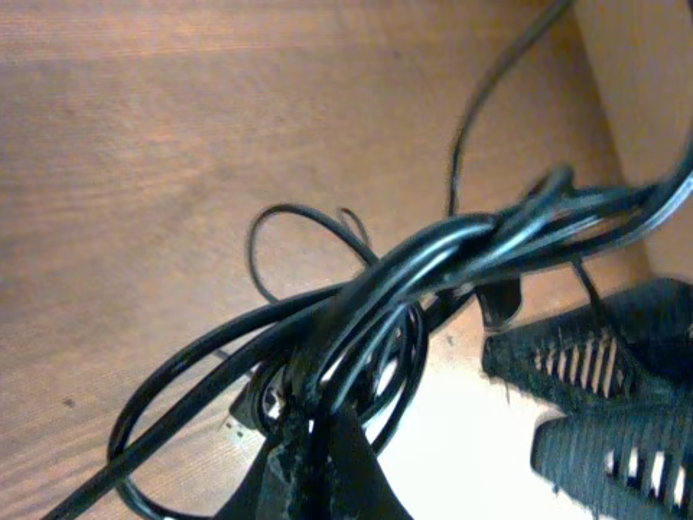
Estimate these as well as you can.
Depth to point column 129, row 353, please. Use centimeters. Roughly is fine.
31
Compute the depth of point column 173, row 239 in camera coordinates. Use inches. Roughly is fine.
13
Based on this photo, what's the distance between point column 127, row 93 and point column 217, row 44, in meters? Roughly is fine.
0.09
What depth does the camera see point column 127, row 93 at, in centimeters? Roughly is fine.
33
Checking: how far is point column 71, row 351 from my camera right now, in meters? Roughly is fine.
0.29
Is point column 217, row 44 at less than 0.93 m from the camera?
Yes.
